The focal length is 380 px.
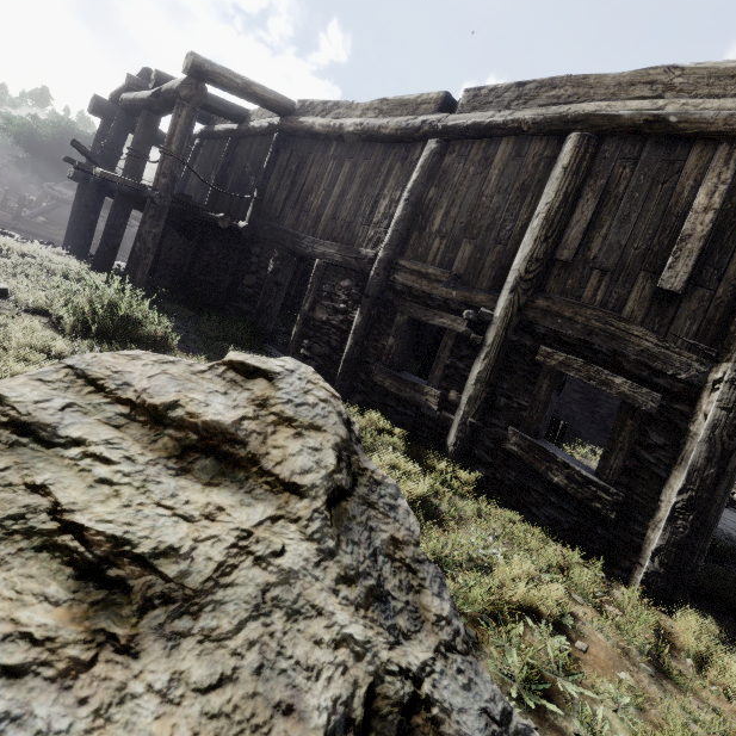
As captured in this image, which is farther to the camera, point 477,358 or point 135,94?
point 135,94

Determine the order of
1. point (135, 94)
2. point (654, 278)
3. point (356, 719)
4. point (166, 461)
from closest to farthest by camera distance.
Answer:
point (356, 719) < point (166, 461) < point (654, 278) < point (135, 94)

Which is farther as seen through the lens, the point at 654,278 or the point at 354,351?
the point at 354,351

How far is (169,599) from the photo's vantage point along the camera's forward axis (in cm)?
88

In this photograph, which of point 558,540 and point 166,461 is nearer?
point 166,461

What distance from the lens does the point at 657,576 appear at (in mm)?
3812

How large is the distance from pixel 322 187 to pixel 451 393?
5.45 meters

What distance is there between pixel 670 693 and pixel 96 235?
3915 cm

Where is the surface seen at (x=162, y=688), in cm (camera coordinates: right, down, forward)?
(-41, 64, 76)

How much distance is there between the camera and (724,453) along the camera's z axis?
3.64m

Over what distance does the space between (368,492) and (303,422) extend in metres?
0.34

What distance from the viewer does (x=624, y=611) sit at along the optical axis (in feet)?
11.6

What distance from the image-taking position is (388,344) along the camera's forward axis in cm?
638

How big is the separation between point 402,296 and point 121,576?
232 inches

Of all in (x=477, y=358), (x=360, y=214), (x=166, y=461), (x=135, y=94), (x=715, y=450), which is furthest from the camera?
(x=135, y=94)

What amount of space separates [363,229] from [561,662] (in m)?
6.72

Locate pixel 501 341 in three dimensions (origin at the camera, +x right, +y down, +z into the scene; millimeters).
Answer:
(1816, -352, 5161)

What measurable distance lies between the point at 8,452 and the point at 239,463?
582 millimetres

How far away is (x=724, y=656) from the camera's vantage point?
302 cm

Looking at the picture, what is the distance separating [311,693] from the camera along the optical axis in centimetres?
83

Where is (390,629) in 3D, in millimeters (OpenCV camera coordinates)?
(64, 728, 1052)

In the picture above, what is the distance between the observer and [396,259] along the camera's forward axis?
650cm

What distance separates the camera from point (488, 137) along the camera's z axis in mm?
5871
